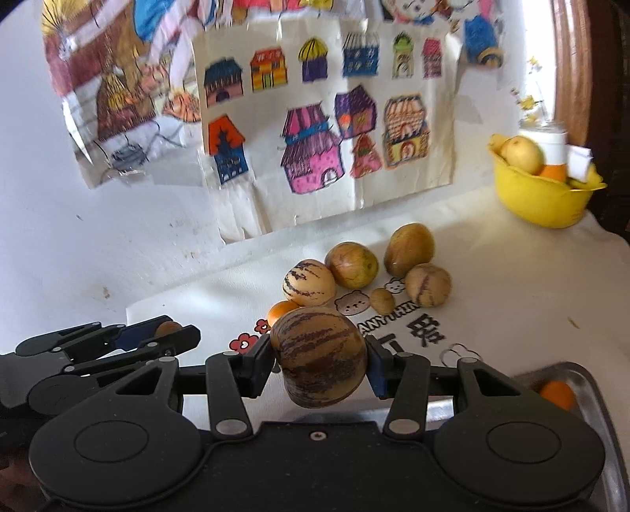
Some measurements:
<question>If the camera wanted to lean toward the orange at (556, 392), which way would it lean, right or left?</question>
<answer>right</answer>
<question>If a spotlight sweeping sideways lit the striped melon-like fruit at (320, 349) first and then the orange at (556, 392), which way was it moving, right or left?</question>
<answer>right</answer>
